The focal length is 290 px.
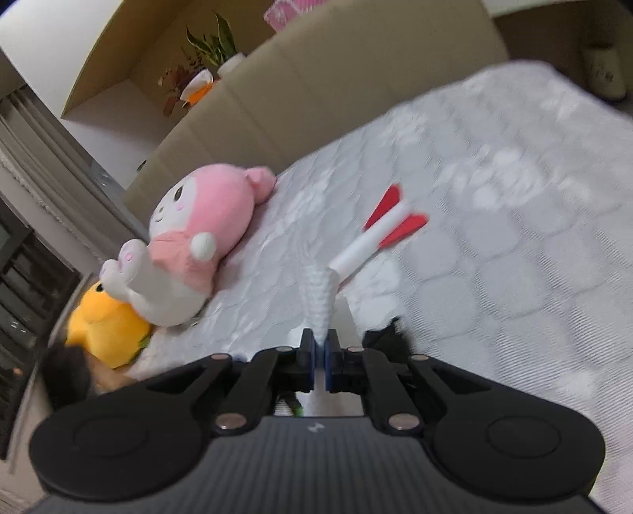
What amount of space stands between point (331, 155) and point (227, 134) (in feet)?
1.186

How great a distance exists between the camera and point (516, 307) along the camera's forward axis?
0.216 metres

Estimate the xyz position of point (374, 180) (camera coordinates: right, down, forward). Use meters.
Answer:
(0.100, -0.149, 0.493)

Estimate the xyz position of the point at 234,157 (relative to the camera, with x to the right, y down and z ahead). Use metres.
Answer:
(-0.260, -0.342, 0.860)

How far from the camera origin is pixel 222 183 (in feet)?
1.952

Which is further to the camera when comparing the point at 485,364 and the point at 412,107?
the point at 412,107

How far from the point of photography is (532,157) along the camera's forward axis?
0.292m

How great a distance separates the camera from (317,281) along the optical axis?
0.484ft

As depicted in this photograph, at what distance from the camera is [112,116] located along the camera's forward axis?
42.17 inches

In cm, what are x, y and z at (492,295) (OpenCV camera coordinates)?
(16.4, 2.8, 23.9)

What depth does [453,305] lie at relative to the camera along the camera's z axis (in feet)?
0.859

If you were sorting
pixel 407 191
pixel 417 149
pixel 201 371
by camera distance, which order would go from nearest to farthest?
pixel 201 371 < pixel 407 191 < pixel 417 149

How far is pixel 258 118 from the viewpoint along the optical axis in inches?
29.89

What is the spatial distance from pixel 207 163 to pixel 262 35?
0.564 metres

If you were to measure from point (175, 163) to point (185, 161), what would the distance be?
0.049 m

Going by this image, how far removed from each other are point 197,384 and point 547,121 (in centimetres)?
51.4

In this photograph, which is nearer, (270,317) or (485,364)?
(485,364)

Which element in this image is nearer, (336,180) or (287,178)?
(336,180)

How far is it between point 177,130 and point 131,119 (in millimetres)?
671

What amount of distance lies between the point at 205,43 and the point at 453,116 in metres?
1.055

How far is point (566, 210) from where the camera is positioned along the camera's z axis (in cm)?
22.4

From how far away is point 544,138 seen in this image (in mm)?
293

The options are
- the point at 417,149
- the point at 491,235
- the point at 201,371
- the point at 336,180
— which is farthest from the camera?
the point at 336,180
